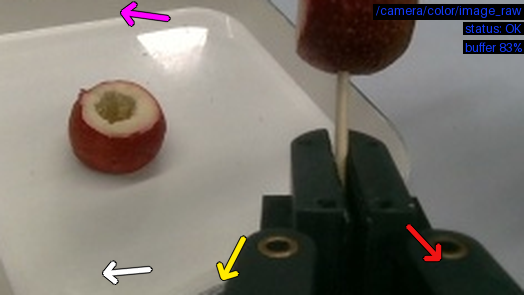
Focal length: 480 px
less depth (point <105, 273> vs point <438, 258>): point <438, 258>
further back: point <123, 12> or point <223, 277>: point <123, 12>
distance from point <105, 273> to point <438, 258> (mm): 107
